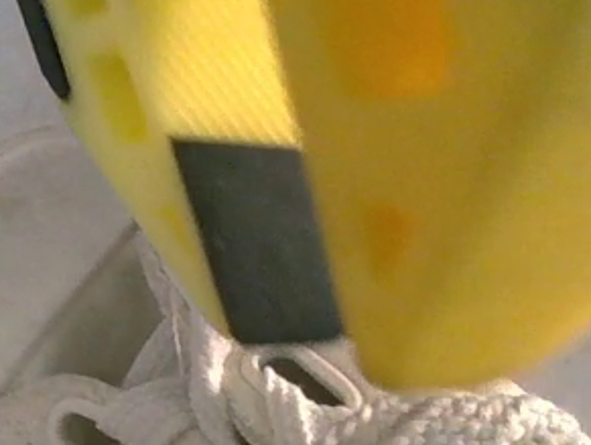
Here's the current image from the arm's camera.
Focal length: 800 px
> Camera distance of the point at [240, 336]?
Roughly 75 millimeters.
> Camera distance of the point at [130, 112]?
Roughly 79 millimeters.
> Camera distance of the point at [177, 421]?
Roughly 129 millimeters.
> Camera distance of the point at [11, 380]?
Roughly 147 millimeters.
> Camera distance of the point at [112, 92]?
Roughly 80 millimeters.
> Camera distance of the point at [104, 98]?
Roughly 80 millimeters.
